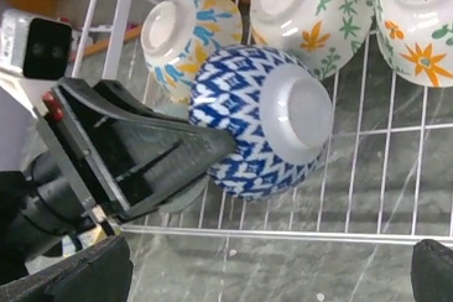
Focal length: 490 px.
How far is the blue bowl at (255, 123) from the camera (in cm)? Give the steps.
Actual size ≈ 9.9 cm
Edge pixels: (235, 46), (289, 187)
Size in pixels = sqrt((289 - 235)^2 + (187 - 46)^2) = 151 px
Depth = focal length * actual size / size in pixels = 490 * 9.9 / 151 = 32.1 cm
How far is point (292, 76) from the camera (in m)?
0.313
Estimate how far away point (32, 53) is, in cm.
32.3
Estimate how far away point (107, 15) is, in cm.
73.7
